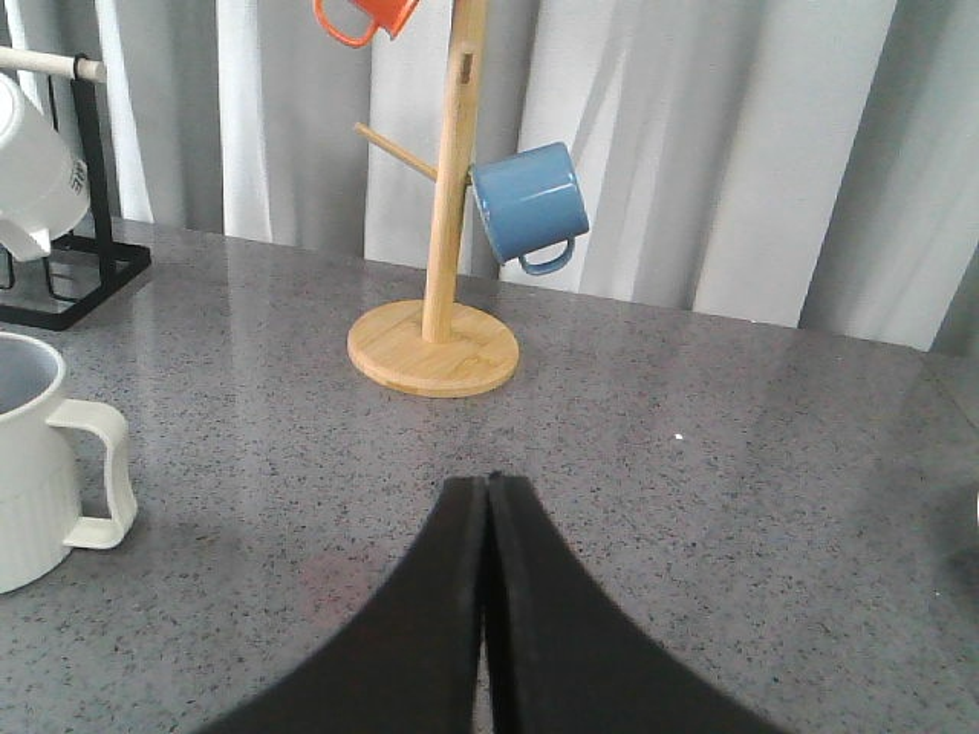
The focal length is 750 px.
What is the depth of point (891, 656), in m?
0.38
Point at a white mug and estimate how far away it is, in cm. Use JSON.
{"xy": [42, 179], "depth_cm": 49.3}
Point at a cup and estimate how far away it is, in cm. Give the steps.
Pixel: (528, 194)
Edges: (486, 226), (582, 199)
Size in the image = sqrt((582 - 486)^2 + (226 - 199)^2) = 100 px
Actual size ≈ 6.7 cm
Depth = focal length * actual size / size in the image = 750 * 6.7 / 100 = 50.2 cm
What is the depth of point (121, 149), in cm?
69.6
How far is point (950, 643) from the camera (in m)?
0.39
